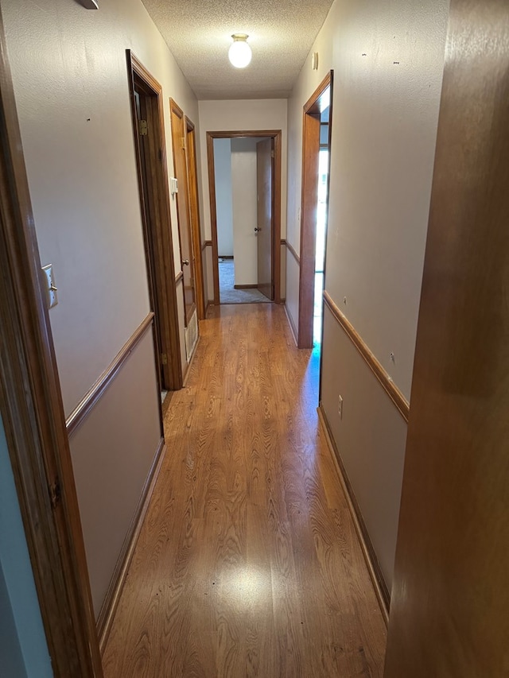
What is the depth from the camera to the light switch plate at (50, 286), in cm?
116.3
